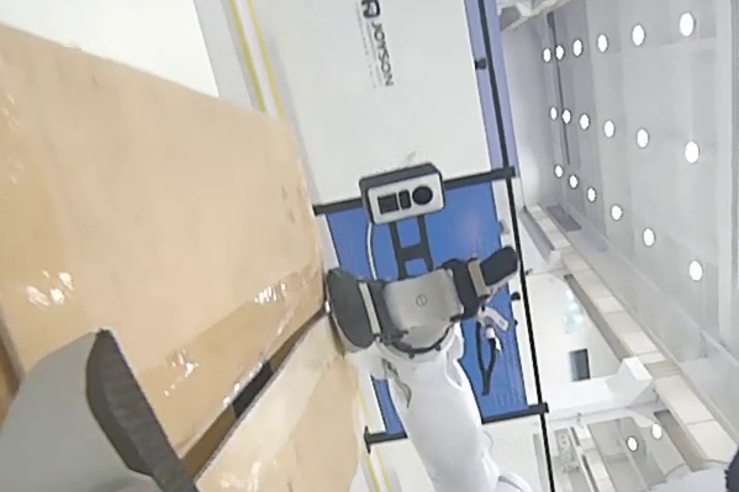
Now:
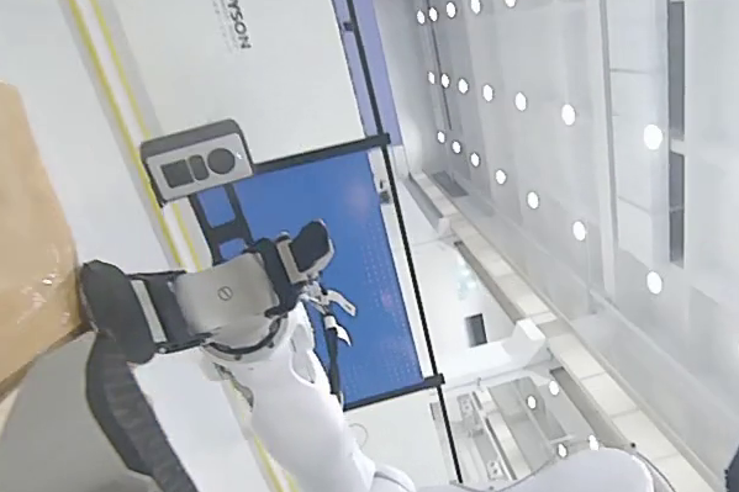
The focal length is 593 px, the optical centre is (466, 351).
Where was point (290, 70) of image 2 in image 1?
[427, 106]
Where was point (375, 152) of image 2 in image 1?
[499, 184]
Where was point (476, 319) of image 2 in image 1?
[581, 354]
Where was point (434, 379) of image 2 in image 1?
[539, 407]
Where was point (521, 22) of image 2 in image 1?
[648, 60]
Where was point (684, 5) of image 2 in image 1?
out of view
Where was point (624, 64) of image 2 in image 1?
out of view
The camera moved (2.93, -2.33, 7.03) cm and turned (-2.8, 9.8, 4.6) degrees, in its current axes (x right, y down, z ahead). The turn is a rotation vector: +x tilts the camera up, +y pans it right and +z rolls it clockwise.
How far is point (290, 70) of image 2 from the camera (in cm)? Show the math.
Match in image 1: (427, 106)
Lens distortion: small
With the camera's turn undone = (427, 106) rotated by (2.8, -9.8, -4.6) degrees = (299, 72)
Parallax in x = 299 − 290 = 9 px, too small to triangulate
Depth by eye ≈ 256.6 cm
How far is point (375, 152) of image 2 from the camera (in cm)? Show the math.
Match in image 1: (499, 184)
Lens distortion: small
With the camera's turn undone = (499, 184) rotated by (2.8, -9.8, -4.6) degrees = (382, 153)
Parallax in x = 382 − 375 = 7 px, too small to triangulate
Depth by eye ≈ 286.7 cm
